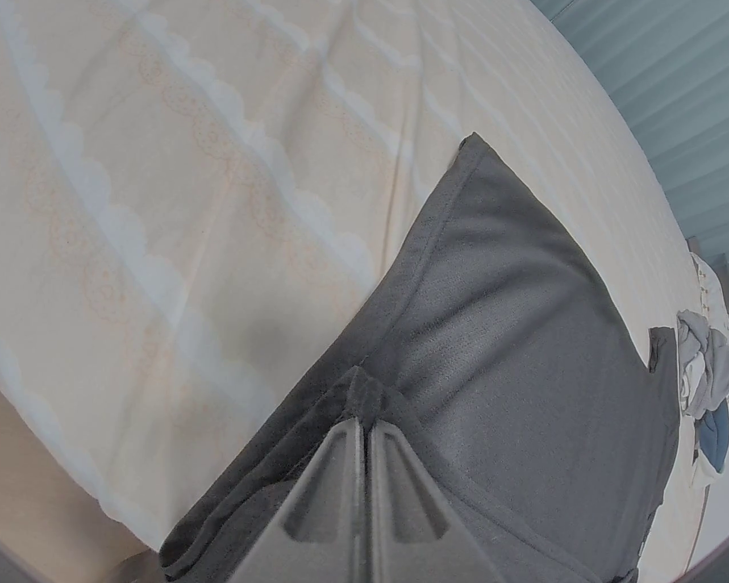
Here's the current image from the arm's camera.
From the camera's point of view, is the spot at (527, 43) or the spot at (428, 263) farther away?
the spot at (527, 43)
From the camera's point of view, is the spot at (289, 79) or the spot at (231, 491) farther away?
the spot at (289, 79)
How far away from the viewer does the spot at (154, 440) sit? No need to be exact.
9 centimeters
